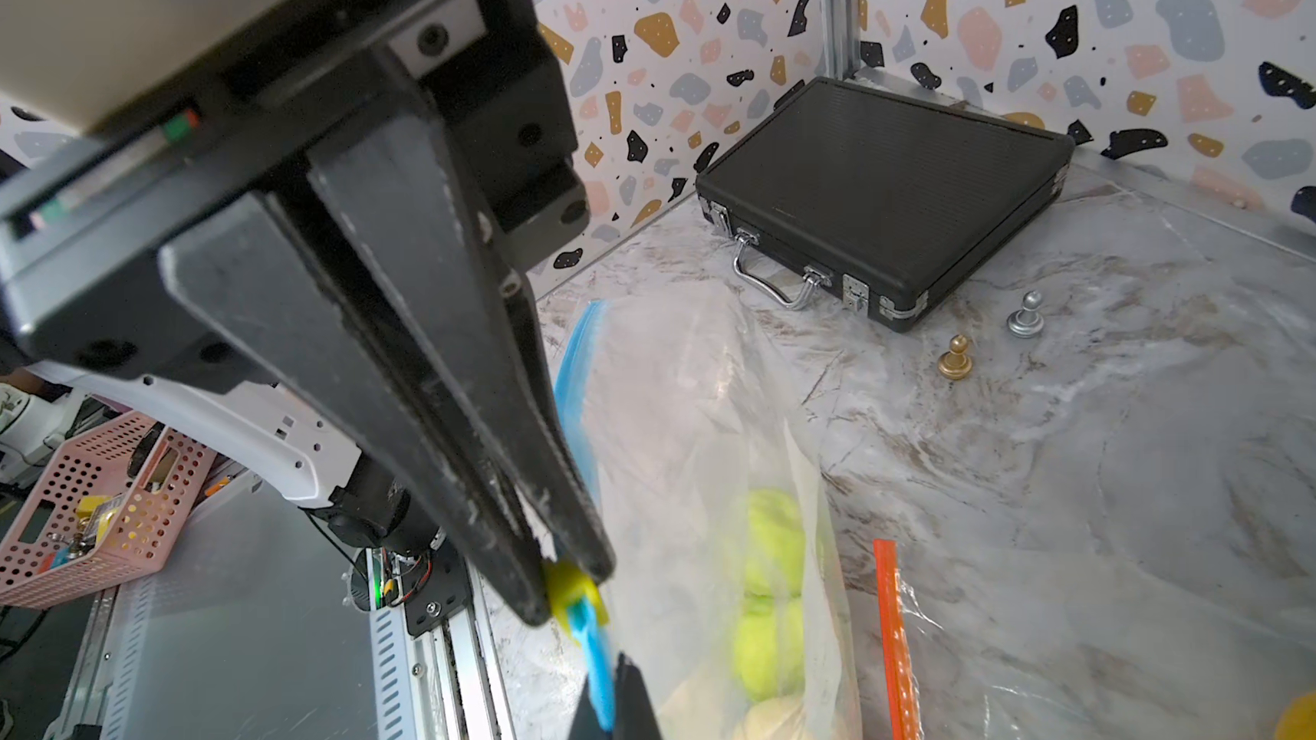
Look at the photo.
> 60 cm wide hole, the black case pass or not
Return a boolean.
true
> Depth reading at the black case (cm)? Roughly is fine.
The distance from the camera to the black case comes out to 50 cm.
